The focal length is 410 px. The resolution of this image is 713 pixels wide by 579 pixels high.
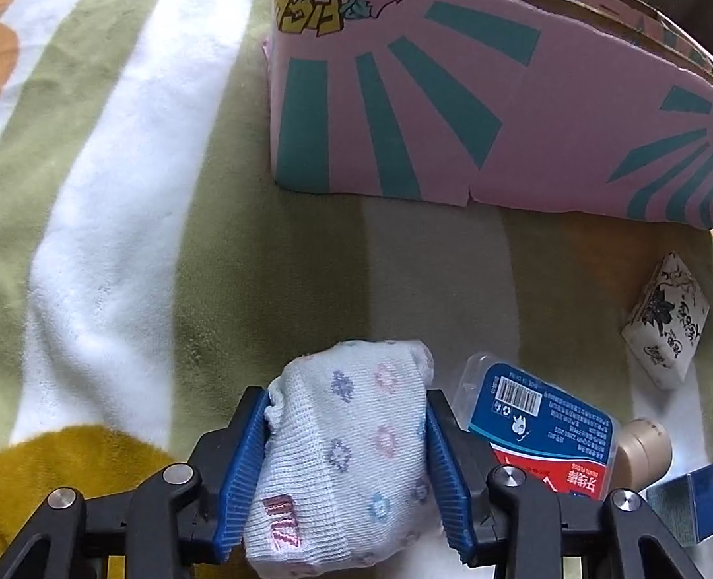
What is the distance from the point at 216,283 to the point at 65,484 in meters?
0.094

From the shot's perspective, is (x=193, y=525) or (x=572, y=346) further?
(x=572, y=346)

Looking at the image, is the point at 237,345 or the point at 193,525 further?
the point at 237,345

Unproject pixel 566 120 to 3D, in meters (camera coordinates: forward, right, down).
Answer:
(0.138, 0.085, -0.068)

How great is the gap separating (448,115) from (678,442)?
0.672 feet

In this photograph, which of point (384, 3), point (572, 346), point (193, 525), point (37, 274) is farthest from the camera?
point (572, 346)

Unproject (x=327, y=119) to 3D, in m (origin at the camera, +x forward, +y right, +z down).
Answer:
(0.136, -0.010, -0.061)

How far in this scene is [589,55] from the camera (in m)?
0.110

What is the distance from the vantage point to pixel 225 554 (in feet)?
0.206

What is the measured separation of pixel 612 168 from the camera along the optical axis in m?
0.162

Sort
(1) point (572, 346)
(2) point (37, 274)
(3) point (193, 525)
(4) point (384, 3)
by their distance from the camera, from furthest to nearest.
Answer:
(1) point (572, 346), (2) point (37, 274), (4) point (384, 3), (3) point (193, 525)

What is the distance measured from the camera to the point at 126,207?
0.146 m

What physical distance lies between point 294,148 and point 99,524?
0.137 metres

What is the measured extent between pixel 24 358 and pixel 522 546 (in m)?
0.170

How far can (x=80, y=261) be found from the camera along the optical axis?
0.133 metres

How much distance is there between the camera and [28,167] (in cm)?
14.5

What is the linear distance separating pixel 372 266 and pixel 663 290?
6.11 inches

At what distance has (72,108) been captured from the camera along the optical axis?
0.541ft

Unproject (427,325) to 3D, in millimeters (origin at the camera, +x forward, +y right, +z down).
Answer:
(154, 27, 14)

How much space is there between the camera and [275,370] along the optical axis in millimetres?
136

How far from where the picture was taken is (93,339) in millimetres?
125

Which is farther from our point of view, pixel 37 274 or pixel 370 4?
pixel 37 274

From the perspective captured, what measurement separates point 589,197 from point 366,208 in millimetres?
114
